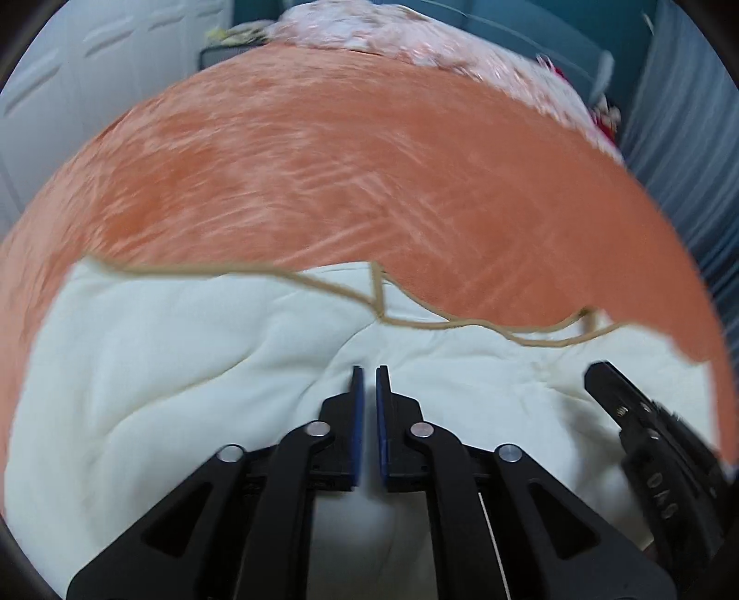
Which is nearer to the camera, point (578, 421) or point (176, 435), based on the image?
point (176, 435)

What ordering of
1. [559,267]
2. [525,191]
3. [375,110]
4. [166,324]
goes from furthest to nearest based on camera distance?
1. [375,110]
2. [525,191]
3. [559,267]
4. [166,324]

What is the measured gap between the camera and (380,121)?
0.348 meters

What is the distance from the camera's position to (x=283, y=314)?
13.7 cm

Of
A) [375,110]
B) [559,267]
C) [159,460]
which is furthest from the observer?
[375,110]

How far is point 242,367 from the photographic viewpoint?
11.9 cm

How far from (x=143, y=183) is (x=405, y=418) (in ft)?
1.007

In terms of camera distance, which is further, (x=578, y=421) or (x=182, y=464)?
(x=578, y=421)

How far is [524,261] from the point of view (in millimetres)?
236

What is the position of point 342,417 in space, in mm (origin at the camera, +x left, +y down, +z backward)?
(9, 37, -84)

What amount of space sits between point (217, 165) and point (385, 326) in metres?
0.230

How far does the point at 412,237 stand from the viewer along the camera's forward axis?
0.222 meters

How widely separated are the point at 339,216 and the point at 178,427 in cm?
18.6

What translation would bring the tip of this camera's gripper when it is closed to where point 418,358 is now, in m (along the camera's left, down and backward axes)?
(-0.026, -0.003, -0.017)

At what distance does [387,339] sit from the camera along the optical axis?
149 millimetres

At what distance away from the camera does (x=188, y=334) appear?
0.122m

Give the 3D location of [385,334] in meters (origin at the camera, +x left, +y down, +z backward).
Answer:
(-0.009, 0.019, -0.151)

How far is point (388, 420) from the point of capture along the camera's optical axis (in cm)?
8.2

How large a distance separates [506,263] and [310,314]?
0.587 feet

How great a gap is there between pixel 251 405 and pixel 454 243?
0.194m

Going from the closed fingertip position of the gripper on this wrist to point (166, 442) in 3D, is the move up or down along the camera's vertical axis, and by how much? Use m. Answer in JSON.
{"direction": "down", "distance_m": 0.026}

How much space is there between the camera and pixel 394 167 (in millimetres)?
278

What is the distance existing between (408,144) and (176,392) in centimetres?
34.9

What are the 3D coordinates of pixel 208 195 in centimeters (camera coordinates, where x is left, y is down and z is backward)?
(13.9, -9.0, -20.6)

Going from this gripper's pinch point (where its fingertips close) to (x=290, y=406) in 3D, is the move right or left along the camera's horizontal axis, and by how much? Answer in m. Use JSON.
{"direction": "left", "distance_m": 0.033}

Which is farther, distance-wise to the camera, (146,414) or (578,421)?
(578,421)

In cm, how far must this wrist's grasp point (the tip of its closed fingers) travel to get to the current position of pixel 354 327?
2.7
